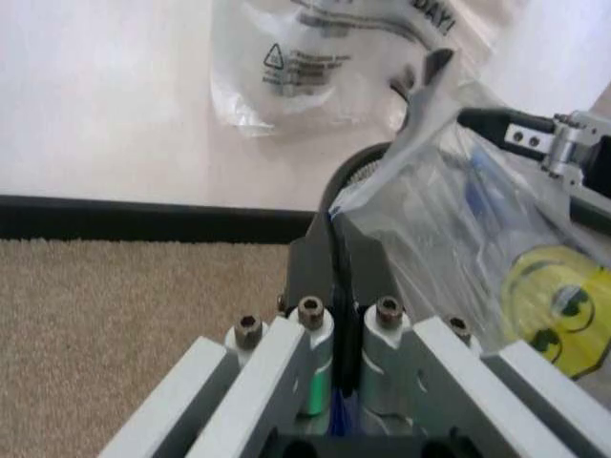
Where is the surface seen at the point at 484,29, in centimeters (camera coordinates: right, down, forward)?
(16.8, -14.2, 28.8)

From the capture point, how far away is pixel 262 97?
29.6 cm

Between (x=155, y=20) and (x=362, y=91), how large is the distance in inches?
9.01

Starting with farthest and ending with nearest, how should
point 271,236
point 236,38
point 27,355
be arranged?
point 271,236, point 27,355, point 236,38

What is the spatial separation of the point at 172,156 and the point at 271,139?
0.400ft

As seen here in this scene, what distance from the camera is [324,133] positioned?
1.315 feet

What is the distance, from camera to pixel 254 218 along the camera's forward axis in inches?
18.02

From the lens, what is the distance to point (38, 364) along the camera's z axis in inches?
12.27

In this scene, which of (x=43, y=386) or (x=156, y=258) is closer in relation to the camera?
(x=43, y=386)

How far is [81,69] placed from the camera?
11.60 inches

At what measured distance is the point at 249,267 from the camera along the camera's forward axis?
0.458m

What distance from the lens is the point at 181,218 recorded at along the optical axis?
1.382 feet

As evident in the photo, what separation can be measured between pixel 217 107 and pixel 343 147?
0.195m

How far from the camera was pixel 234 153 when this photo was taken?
0.393 meters

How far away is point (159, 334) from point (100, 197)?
0.147 m

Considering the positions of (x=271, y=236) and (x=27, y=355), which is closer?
(x=27, y=355)

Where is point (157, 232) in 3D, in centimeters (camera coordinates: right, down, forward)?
(-20.2, 0.2, 42.1)
